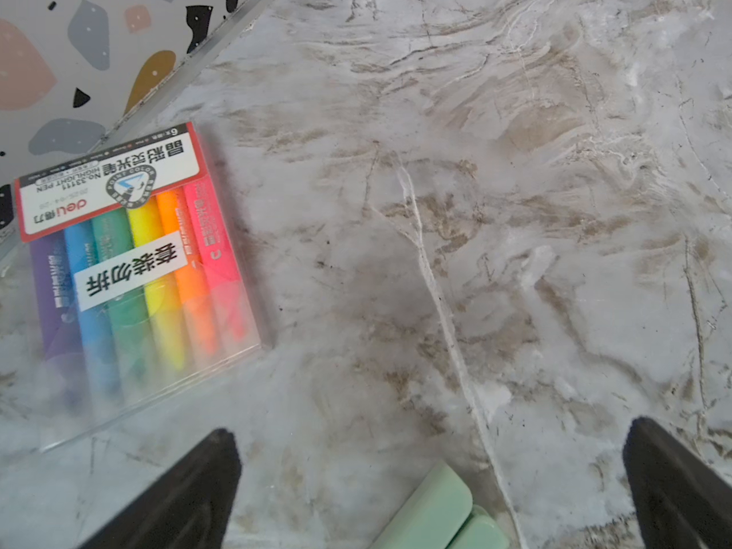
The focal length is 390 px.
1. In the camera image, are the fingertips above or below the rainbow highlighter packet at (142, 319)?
Below.
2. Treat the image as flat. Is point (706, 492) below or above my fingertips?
Below.
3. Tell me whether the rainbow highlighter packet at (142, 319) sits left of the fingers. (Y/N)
Y.
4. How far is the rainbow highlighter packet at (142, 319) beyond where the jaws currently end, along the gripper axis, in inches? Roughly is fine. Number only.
3
